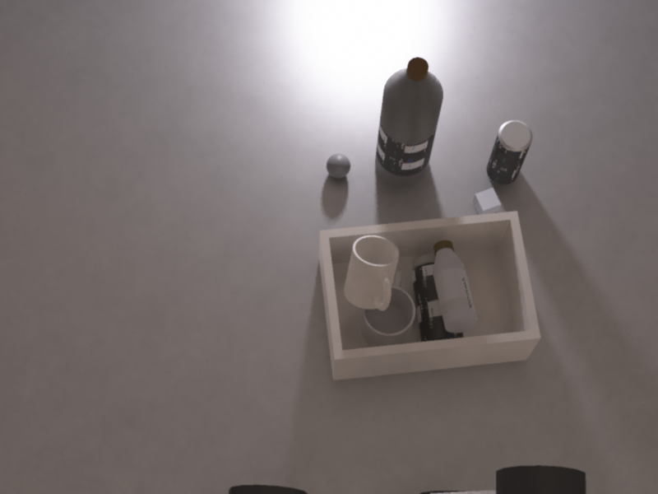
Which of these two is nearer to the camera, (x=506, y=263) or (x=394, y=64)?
(x=506, y=263)

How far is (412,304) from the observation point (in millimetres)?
1668

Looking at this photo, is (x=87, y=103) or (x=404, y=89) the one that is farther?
(x=87, y=103)

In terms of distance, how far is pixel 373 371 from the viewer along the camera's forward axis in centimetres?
169.2

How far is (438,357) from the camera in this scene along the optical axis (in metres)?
1.658

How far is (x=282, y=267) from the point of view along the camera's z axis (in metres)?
1.779

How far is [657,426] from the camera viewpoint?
1.696 metres

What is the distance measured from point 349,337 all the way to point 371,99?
1.375ft

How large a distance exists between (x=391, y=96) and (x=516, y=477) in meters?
0.615

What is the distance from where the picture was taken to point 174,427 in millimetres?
1686

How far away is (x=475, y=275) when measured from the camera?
1775 mm

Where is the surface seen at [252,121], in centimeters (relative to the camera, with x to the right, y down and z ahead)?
(-12.7, -21.0, 187.1)

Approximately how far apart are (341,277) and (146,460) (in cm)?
41.0

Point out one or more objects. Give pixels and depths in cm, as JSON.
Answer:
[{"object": "can", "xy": [509, 152], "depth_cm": 172.1}]

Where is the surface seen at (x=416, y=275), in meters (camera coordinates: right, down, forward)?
(0.135, 0.044, 1.721)

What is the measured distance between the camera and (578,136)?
1.869 meters

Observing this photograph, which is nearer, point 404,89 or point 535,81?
point 404,89

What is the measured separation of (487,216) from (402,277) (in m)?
0.177
